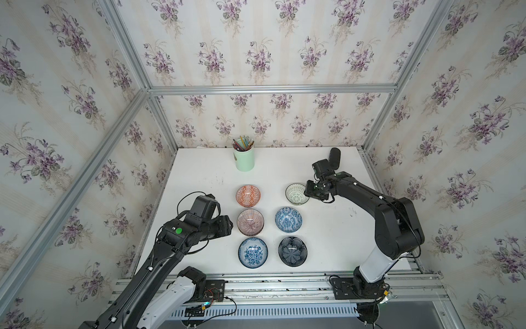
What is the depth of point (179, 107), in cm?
106.6
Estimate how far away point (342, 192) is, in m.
0.64
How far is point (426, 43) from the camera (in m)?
0.80
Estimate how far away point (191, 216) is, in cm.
55.2
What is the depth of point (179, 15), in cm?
76.1
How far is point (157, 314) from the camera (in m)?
0.50
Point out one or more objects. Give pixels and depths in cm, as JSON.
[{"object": "dark navy flower bowl", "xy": [292, 250], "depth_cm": 83.1}, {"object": "colourful straws bundle", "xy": [247, 143], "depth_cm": 106.4}, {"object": "aluminium mounting rail", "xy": [283, 289], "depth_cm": 76.4}, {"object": "blue floral shallow bowl", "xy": [253, 252], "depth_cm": 83.3}]
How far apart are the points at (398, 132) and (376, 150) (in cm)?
20.3
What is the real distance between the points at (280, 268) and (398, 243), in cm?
45.4
